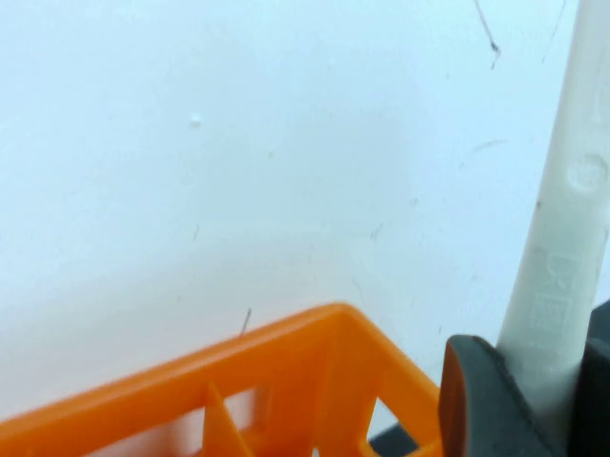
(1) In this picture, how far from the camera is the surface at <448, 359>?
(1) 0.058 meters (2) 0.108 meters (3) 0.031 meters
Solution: 2
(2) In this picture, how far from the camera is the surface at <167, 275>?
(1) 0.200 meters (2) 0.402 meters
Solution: 1
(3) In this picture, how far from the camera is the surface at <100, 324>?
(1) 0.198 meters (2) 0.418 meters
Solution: 1
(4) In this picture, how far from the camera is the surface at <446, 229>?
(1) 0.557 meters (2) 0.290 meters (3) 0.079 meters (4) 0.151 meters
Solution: 2
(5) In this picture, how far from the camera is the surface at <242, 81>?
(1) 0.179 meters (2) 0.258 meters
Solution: 1
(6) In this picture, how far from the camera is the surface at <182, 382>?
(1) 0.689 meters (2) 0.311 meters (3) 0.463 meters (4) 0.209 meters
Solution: 4
